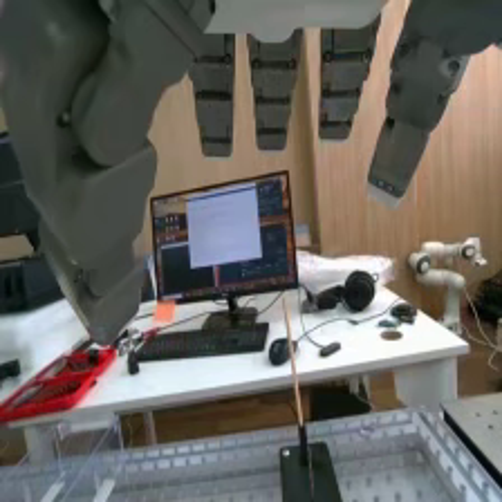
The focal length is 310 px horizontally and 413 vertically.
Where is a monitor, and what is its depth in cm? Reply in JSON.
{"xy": [229, 240], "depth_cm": 114.5}
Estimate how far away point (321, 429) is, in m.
0.47
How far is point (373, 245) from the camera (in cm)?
267.1
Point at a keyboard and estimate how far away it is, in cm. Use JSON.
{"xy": [249, 339], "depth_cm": 97.1}
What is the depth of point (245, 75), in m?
2.72
